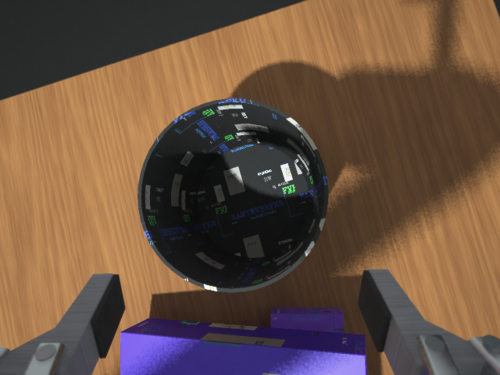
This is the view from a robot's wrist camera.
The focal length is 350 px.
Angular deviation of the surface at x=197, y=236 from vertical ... 6 deg
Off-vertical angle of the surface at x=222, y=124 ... 2 deg
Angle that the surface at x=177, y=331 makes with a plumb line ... 0 deg
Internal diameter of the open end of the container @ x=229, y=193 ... 0.10 meters
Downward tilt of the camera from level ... 81 deg
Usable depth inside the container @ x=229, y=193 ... 0.09 meters
